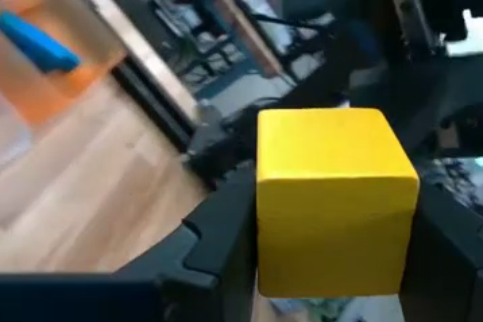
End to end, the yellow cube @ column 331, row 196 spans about 1.7 in.
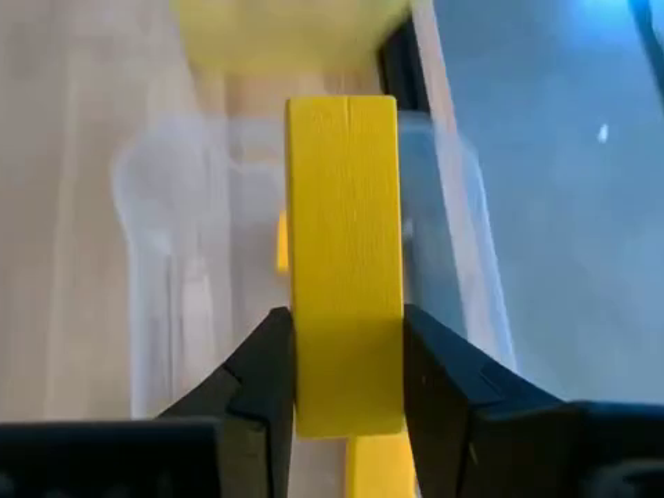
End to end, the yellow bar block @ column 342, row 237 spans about 2.8 in.
